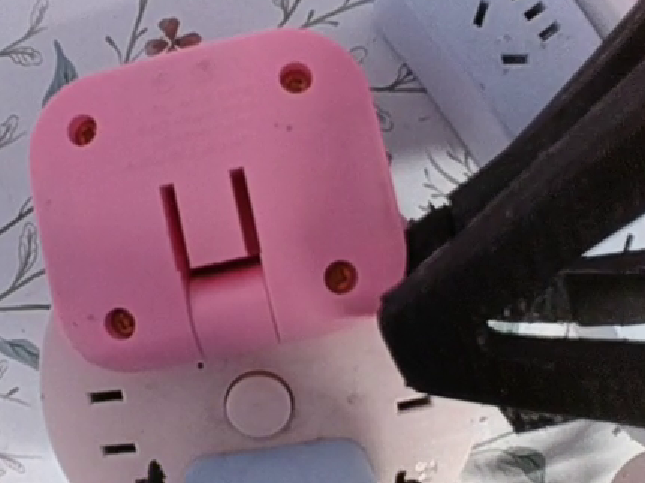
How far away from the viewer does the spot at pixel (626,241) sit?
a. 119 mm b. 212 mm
a
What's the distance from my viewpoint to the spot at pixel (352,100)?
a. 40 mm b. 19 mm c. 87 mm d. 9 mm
c
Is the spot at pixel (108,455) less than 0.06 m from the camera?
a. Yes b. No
b
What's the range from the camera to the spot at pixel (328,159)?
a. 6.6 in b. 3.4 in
b
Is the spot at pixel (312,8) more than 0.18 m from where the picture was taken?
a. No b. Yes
a
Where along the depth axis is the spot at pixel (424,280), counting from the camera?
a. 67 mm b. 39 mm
a
